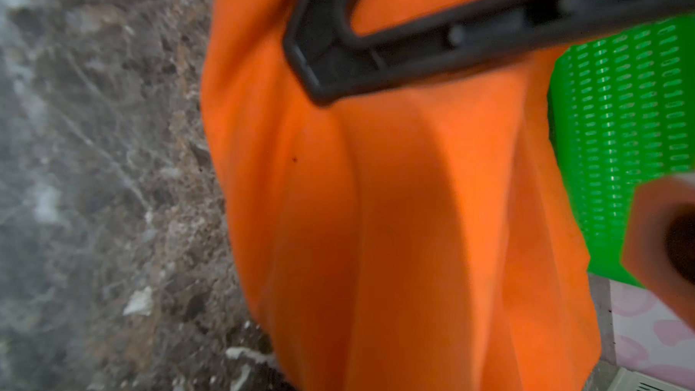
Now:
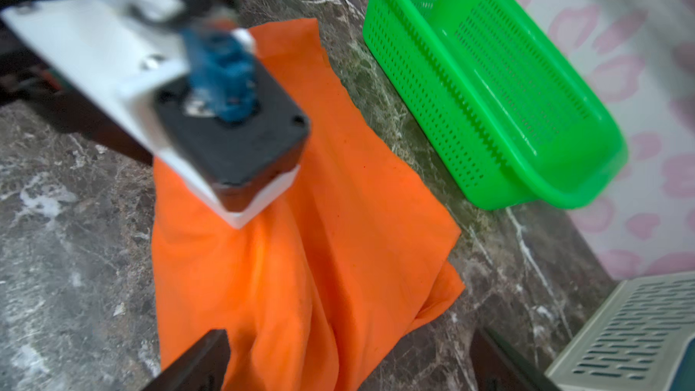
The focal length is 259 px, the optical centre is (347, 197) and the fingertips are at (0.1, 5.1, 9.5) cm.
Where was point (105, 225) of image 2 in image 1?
[139, 92]
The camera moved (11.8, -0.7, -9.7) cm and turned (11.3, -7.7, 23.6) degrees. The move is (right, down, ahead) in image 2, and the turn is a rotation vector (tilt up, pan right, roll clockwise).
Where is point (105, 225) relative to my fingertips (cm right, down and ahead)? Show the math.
In image 1: (139, 92)
Lens distortion: small
With the camera's turn undone = (139, 92) rotated by (-11.3, 7.7, -23.6) degrees = (183, 226)
Shift in x = 183 − 105 = 78 px
Pixels from centre = 183 − 347 = -164 px
Depth = (focal length × move right − pixels from centre × move ahead) ÷ shift = (259 × 11.8 − (-164) × (-9.7)) ÷ 78 = (3056.2 − 1590.8) ÷ 78 = 1465.4 ÷ 78 = 18.8 cm
Right of the camera ≈ -17.7 cm
Down from the camera ≈ 1.9 cm
Offset = (right, down, depth) − fingertips = (-17.7, 1.9, 18.8) − (0.1, 5.1, 9.5) = (-17.8, -3.2, 9.3) cm
Between the fingers? no
